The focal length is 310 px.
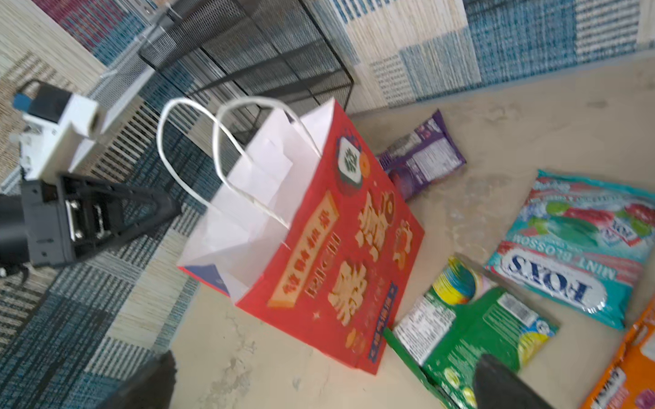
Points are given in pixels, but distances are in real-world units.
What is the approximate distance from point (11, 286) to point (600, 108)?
100.6 centimetres

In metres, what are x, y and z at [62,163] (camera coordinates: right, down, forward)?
(-0.228, -0.033, 0.260)

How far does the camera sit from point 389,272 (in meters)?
0.405

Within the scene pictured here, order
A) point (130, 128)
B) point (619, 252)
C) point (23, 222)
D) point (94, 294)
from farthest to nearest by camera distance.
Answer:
point (130, 128) → point (94, 294) → point (619, 252) → point (23, 222)

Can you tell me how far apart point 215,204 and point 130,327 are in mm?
559

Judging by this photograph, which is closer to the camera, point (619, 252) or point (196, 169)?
point (619, 252)

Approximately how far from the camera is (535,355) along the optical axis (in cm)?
33.4

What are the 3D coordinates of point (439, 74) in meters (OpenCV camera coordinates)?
(0.223, -0.242, 0.612)

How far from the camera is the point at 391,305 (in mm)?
425

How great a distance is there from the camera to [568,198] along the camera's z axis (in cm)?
37.0

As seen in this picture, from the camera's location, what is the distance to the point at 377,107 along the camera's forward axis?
0.730m

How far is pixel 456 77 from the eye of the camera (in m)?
0.601

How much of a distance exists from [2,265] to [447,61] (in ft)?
2.188

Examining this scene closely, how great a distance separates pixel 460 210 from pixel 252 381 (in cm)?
42.7

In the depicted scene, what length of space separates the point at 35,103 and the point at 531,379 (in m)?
0.520

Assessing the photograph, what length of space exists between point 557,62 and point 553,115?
12.1 centimetres

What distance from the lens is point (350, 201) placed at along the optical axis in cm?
31.4

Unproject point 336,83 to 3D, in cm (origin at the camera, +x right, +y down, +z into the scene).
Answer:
(1.9, -25.1, 67.8)

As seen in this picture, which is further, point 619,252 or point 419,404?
point 419,404

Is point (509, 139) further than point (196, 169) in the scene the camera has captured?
No

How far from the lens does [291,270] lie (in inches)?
10.06

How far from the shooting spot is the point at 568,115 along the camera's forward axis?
17.78 inches

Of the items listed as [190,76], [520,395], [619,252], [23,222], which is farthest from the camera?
[190,76]
